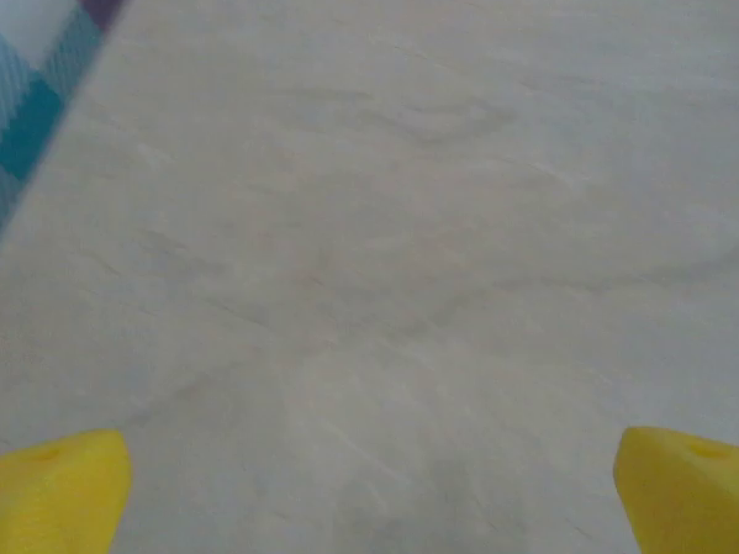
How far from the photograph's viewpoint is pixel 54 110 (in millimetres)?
428

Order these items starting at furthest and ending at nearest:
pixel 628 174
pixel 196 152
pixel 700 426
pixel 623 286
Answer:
pixel 196 152
pixel 628 174
pixel 623 286
pixel 700 426

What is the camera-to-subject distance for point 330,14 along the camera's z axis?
1.208 ft

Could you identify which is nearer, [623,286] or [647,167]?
[623,286]

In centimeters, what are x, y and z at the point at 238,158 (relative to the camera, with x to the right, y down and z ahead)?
(-8.8, -8.0, 32.5)

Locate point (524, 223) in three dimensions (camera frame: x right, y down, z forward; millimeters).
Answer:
(90, -31, 279)

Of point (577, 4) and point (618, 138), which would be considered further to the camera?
point (577, 4)

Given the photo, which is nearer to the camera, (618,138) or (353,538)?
(353,538)

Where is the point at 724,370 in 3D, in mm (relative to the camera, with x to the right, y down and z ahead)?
(173, 46, 235)

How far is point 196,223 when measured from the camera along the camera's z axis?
0.310m

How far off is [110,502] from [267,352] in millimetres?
181

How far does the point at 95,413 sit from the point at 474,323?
21.6cm

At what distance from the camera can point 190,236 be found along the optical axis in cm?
30.6

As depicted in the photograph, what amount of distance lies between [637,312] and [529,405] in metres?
0.075

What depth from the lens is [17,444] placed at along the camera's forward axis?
0.880 feet

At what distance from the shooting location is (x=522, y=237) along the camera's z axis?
0.905 feet

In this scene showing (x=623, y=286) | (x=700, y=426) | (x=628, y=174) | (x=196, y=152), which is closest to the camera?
(x=700, y=426)

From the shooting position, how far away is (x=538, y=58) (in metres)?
0.325

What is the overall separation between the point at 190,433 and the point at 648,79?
34.9 cm

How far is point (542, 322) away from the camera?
256 millimetres

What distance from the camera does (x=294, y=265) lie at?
0.288 m

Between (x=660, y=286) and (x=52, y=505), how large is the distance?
0.273m

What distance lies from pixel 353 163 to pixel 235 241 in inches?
3.53
